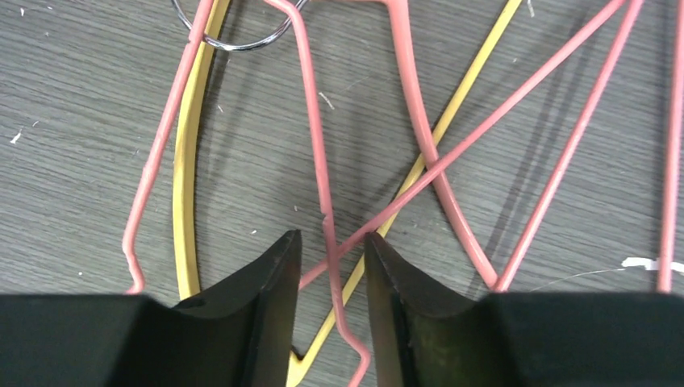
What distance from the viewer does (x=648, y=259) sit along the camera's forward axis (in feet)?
0.527

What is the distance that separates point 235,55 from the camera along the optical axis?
155mm

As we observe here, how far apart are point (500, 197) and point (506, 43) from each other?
0.067 metres

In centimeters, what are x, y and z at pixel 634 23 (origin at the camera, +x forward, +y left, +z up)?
(14.6, -12.5, 7.4)

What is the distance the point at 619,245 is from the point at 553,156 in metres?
0.053

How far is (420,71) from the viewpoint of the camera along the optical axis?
0.153m

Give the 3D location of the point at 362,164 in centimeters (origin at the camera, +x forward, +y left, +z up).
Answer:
(16.0, -1.1, 1.5)

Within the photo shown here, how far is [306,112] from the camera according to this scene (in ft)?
0.516

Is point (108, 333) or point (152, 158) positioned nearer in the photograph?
point (108, 333)

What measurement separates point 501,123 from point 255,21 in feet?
0.387

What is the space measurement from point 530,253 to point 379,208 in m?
0.074

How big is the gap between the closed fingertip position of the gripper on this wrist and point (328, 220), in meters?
0.014

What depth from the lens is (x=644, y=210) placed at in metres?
0.157

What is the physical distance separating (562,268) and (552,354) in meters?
0.159

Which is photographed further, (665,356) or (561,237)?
(561,237)

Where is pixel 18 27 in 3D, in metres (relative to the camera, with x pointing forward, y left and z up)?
(0.158, 0.146, 0.078)

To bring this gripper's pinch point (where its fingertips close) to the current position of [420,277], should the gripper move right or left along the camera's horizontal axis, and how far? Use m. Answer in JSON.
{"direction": "right", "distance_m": 0.025}

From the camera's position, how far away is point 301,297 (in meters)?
0.170

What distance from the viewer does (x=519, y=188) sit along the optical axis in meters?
0.158

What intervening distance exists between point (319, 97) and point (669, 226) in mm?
168

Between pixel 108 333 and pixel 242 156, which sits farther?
pixel 242 156

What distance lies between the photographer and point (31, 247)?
6.84 inches

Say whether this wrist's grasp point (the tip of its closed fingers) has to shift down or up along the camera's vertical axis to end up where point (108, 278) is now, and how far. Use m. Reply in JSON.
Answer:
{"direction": "down", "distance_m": 0.023}

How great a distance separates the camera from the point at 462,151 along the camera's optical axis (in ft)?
0.496

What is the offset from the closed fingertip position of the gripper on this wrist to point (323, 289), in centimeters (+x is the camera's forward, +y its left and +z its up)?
(2.0, 0.4, -2.6)
